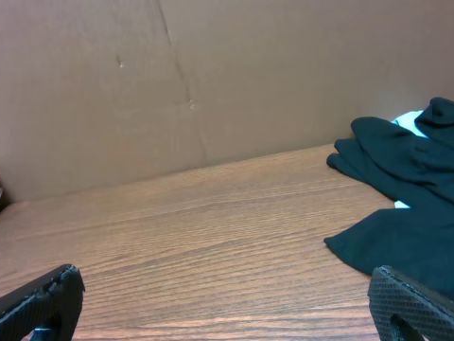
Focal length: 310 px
The along-axis distance from the fingertips to the black fabric seen at [453, 242] works out to 7.0in.
Compared with the jaws, the black fabric seen at [453, 242] is off to the right.
